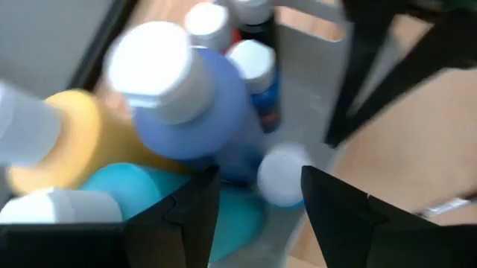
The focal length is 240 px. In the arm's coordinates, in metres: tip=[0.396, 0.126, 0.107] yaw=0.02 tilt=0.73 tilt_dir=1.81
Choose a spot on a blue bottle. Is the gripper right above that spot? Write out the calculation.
Blue bottle: pixel (209, 112)
Going straight down, the gripper lands at: (265, 183)
Offset right in the picture: about -0.015 m
Offset up in the picture: about 0.017 m
Picture right, in the arm's axes = (cos(yaw), sin(yaw)) = (cos(0.02), sin(0.02)) = (1.000, 0.020)
Picture up, in the arm's axes = (-sin(yaw), cos(yaw)) = (-0.020, 1.000)
Move = offset right * picture right + offset up * picture up = -0.015 * (1.000, 0.020) + 0.017 * (-0.020, 1.000) = (-0.015, 0.017) m
New position = tip + move = (0.396, 0.126) + (-0.015, 0.017) = (0.381, 0.143) m
Length of the move = sqrt((-0.015)^2 + 0.017^2) = 0.023 m
Lined up (within 0.02 m)? 0.023 >= 0.02, so no
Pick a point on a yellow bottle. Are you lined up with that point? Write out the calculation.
Yellow bottle: pixel (71, 149)
Going straight down, the gripper lands at: (265, 183)
Offset right in the picture: about -0.066 m
Offset up in the picture: about 0.005 m
Picture right, in the arm's axes = (cos(yaw), sin(yaw)) = (cos(0.02), sin(0.02)) = (1.000, 0.020)
Picture up, in the arm's axes = (-sin(yaw), cos(yaw)) = (-0.020, 1.000)
Move = offset right * picture right + offset up * picture up = -0.066 * (1.000, 0.020) + 0.005 * (-0.020, 1.000) = (-0.066, 0.004) m
New position = tip + move = (0.396, 0.126) + (-0.066, 0.004) = (0.330, 0.130) m
Length of the move = sqrt((-0.066)^2 + 0.004^2) = 0.066 m
Lined up (within 0.02 m)? 0.066 >= 0.02, so no
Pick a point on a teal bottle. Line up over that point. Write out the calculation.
Teal bottle: pixel (127, 189)
Going straight down, the gripper lands at: (265, 183)
Offset right in the picture: about -0.043 m
Offset up in the picture: about -0.009 m
Picture right, in the arm's axes = (cos(yaw), sin(yaw)) = (cos(0.02), sin(0.02)) = (1.000, 0.020)
Picture up, in the arm's axes = (-sin(yaw), cos(yaw)) = (-0.020, 1.000)
Move = offset right * picture right + offset up * picture up = -0.043 * (1.000, 0.020) + (-0.009) * (-0.020, 1.000) = (-0.043, -0.010) m
New position = tip + move = (0.396, 0.126) + (-0.043, -0.010) = (0.353, 0.116) m
Length of the move = sqrt((-0.043)^2 + (-0.010)^2) = 0.044 m
Lined up to begin with (within 0.02 m)? 0.044 >= 0.02, so no
